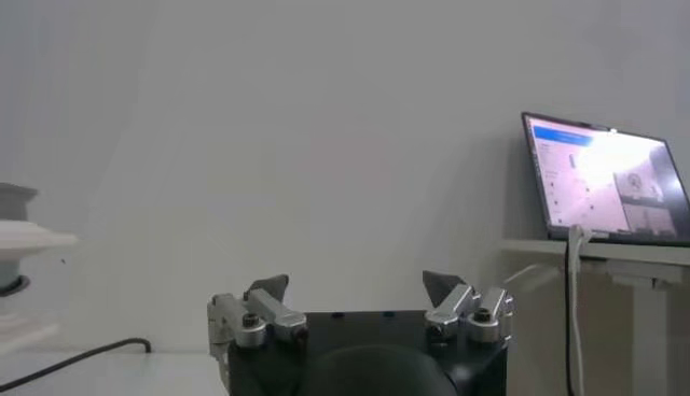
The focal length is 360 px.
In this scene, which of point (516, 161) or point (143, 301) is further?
point (516, 161)

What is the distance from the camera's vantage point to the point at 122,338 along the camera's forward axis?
21.71 inches

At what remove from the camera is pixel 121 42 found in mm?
558

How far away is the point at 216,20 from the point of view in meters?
0.592

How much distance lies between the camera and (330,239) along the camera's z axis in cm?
62.6

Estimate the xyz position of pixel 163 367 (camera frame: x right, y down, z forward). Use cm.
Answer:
(-25.8, 22.9, 49.3)

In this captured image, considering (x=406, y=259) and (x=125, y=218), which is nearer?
(x=125, y=218)

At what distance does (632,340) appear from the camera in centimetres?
53.3

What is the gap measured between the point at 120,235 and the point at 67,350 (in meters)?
0.182

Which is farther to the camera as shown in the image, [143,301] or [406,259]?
[406,259]

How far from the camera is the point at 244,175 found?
0.599 m

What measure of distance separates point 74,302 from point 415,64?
704mm

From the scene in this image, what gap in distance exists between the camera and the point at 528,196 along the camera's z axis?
711 mm

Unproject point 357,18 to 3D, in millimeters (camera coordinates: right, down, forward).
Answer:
(19, -343, 654)

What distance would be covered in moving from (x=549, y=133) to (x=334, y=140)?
40.4 centimetres

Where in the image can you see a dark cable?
(74, 359)

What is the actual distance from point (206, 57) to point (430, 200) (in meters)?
0.466

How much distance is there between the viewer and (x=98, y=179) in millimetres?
551
